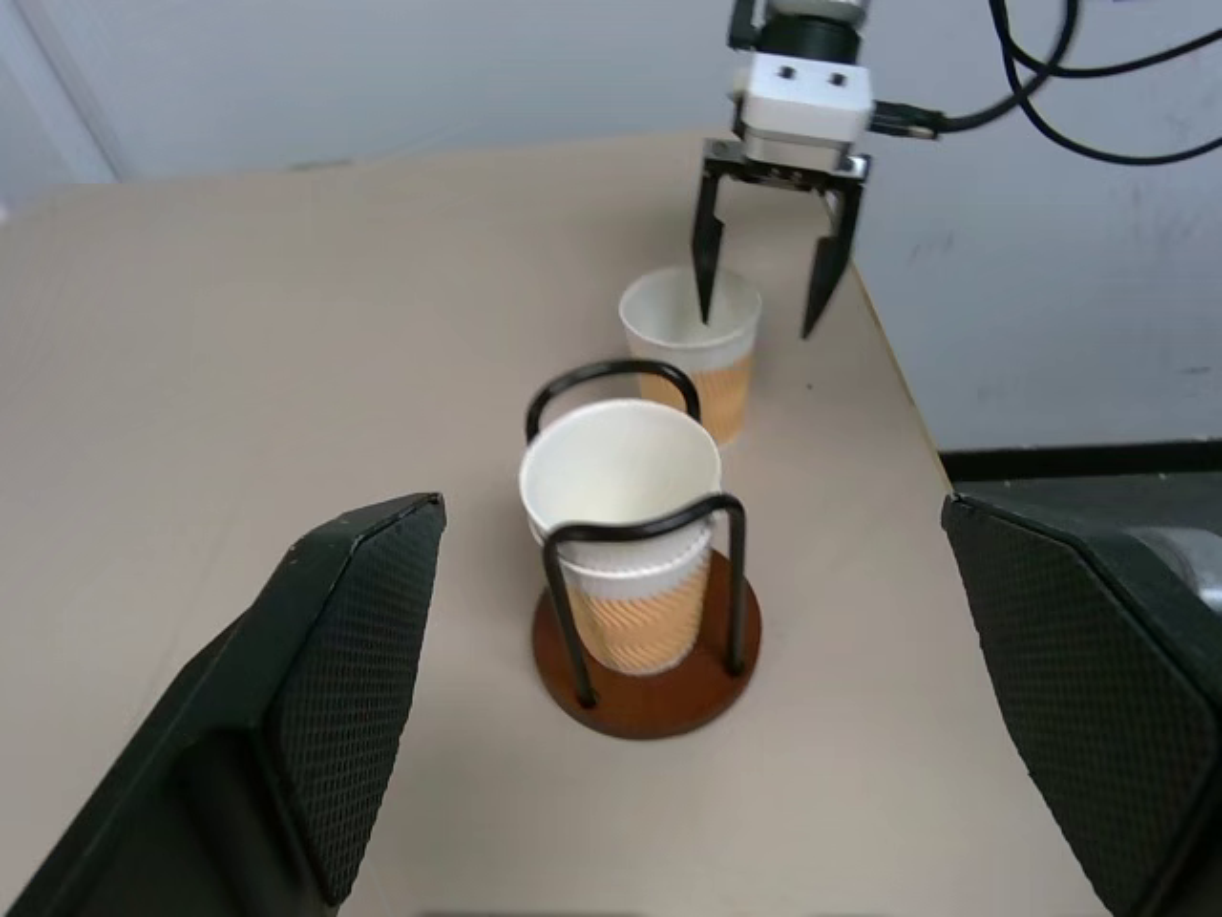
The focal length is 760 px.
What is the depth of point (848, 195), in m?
0.340
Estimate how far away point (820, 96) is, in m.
0.284
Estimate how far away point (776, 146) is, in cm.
30.7
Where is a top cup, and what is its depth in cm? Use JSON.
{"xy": [659, 306], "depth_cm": 39.8}
